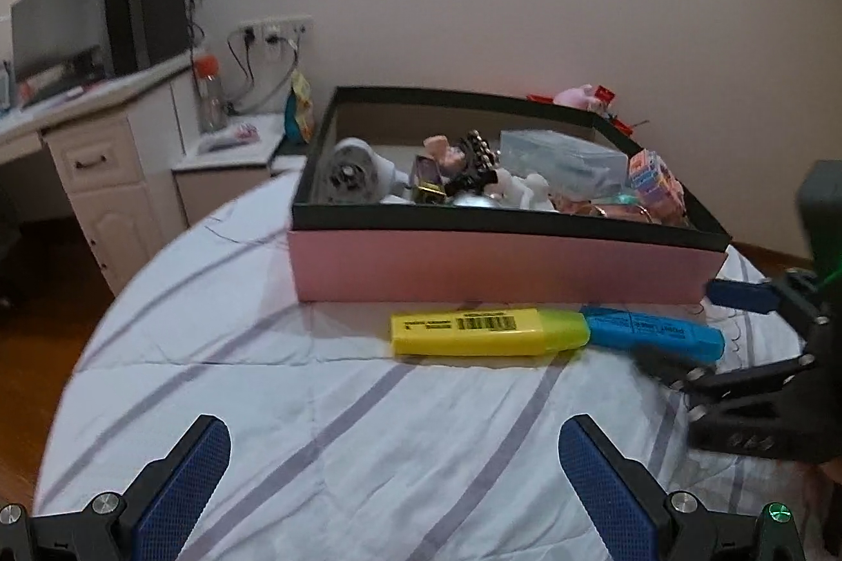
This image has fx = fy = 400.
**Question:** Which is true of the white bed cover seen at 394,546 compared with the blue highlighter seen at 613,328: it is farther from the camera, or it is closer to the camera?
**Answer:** Closer.

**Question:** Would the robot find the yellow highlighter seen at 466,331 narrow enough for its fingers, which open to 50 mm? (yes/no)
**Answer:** Yes.

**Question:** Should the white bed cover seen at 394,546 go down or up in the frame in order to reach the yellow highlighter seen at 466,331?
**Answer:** Up.

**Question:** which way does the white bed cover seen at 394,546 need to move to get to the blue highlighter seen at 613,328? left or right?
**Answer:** Right.

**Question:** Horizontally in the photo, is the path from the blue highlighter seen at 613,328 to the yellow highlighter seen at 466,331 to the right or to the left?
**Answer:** Left.

